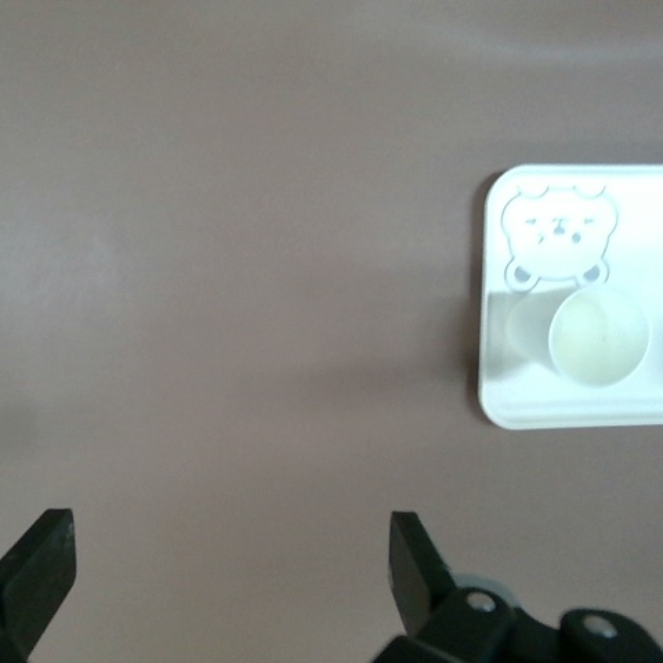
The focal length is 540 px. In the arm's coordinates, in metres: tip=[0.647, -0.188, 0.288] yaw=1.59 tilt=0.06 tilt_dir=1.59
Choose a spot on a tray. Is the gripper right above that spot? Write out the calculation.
Tray: pixel (569, 228)
Going straight down, the gripper lands at: (234, 381)
Gap right in the image ≈ 0.286 m
Gap up in the image ≈ 0.125 m
Image right, in the arm's axes = (cos(yaw), sin(yaw)) = (cos(1.59), sin(1.59)) = (-0.019, 1.000)
Image up, in the arm's axes = (-sin(yaw), cos(yaw)) = (-1.000, -0.019)
Move = gap right · image right + gap up · image up = 0.286 · (-0.019, 1.000) + 0.125 · (-1.000, -0.019) = (-0.130, 0.284) m
New position = tip + move = (0.647, -0.188) + (-0.130, 0.284) = (0.517, 0.096) m
Distance to move = √((-0.130)² + 0.284²) = 0.312 m
Lined up (within 0.02 m)? 0.312 ≥ 0.02, so no
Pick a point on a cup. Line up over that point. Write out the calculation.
Cup: pixel (590, 332)
Going straight down, the gripper lands at: (234, 381)
Gap right in the image ≈ 0.280 m
Gap up in the image ≈ 0.040 m
Image right, in the arm's axes = (cos(yaw), sin(yaw)) = (cos(1.59), sin(1.59)) = (-0.019, 1.000)
Image up, in the arm's axes = (-sin(yaw), cos(yaw)) = (-1.000, -0.019)
Move = gap right · image right + gap up · image up = 0.280 · (-0.019, 1.000) + 0.040 · (-1.000, -0.019) = (-0.045, 0.279) m
New position = tip + move = (0.647, -0.188) + (-0.045, 0.279) = (0.602, 0.091) m
Distance to move = √((-0.045)² + 0.279²) = 0.283 m
Lined up to begin with (within 0.02 m)? 0.283 ≥ 0.02, so no
